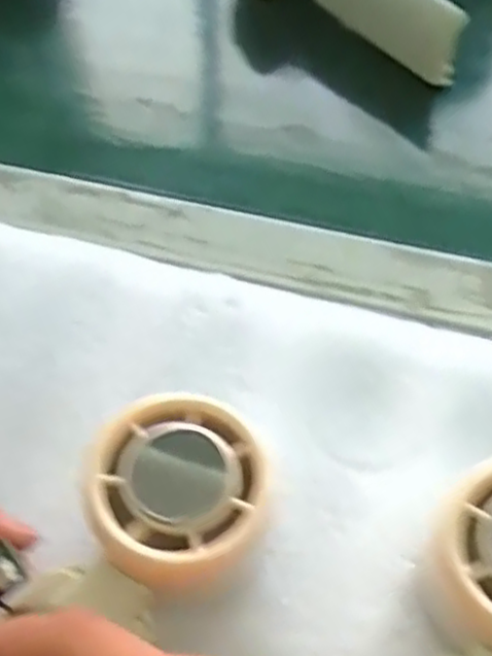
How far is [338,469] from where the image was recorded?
268mm

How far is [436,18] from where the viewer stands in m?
0.399

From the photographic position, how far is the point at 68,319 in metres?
0.301

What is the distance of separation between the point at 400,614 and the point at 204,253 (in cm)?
19.2

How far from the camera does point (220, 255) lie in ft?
1.176

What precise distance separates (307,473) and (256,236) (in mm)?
134

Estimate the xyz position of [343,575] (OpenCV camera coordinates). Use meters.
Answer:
(0.033, 0.085, 0.244)

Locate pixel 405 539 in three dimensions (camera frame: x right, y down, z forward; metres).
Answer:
(0.055, 0.074, 0.249)

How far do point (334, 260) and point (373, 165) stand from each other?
0.334m

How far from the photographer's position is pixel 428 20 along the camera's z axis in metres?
0.403

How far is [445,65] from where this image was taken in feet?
1.352

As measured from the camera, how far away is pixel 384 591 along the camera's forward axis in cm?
23.9

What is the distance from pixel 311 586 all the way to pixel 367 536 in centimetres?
2.8

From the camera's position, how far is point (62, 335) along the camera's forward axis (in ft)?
0.981

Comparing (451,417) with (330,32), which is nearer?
(451,417)

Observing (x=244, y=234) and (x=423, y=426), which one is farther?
(x=244, y=234)

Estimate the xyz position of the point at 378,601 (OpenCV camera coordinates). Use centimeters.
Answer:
(4.4, 9.2, 23.7)

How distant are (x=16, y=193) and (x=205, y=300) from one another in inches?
5.89

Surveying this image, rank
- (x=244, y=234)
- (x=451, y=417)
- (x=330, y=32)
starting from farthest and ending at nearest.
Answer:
1. (x=330, y=32)
2. (x=244, y=234)
3. (x=451, y=417)

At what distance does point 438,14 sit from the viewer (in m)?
0.397

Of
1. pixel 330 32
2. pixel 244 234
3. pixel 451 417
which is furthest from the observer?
pixel 330 32

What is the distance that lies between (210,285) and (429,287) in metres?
0.105
